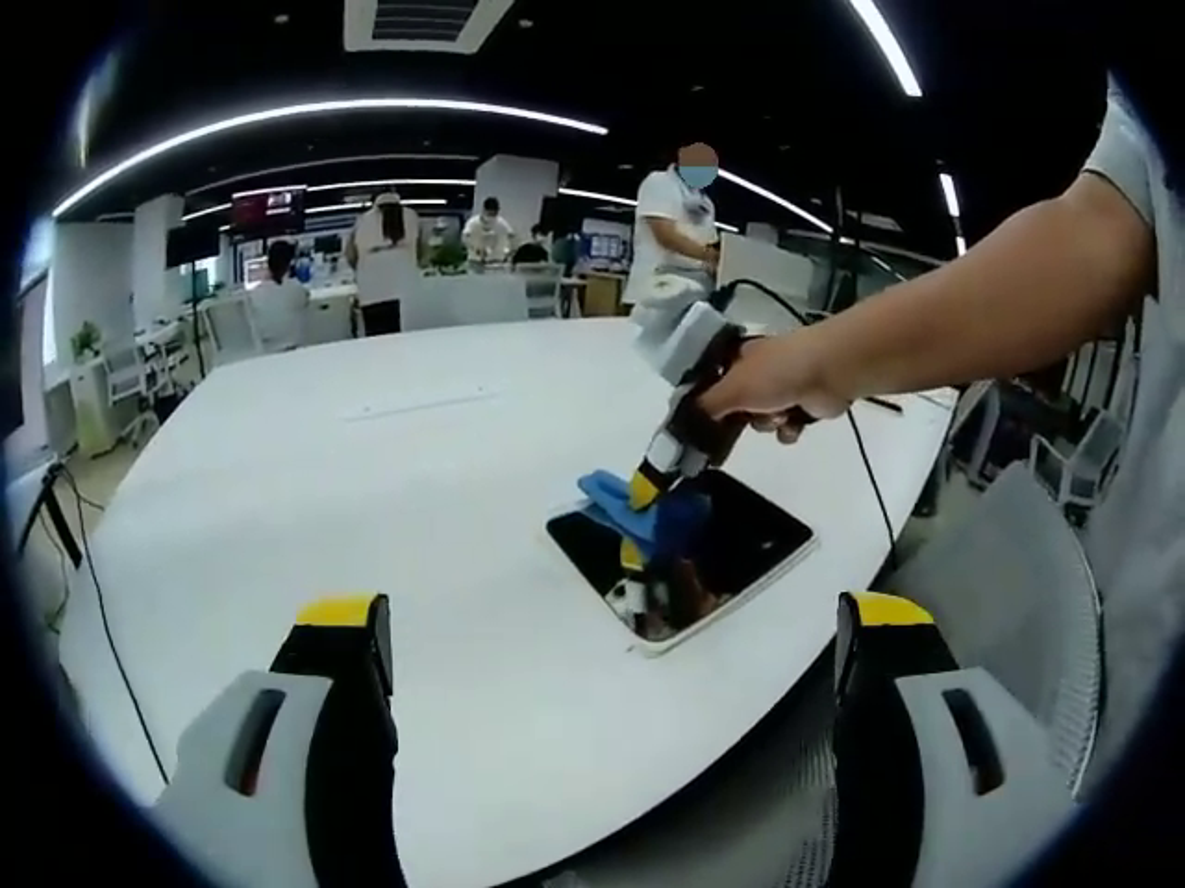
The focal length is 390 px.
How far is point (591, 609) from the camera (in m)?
0.281
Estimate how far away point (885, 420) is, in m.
0.745
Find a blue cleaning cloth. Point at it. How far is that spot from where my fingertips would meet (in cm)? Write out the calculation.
Where the fingertips would meet: pixel (600, 593), depth ≈ 12.4 cm
Blue cleaning cloth: pixel (663, 528), depth ≈ 32.3 cm
Forward = object depth - fingertip depth = 32.3 - 12.4 = 19.9 cm
Right of the fingertips ≈ 5.0 cm
Down from the fingertips ≈ 2.2 cm
Distance = sqrt(forward^2 + right^2 + down^2) = sqrt(19.9^2 + 5.0^2 + 2.2^2) = 20.6 cm
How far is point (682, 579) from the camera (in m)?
0.307
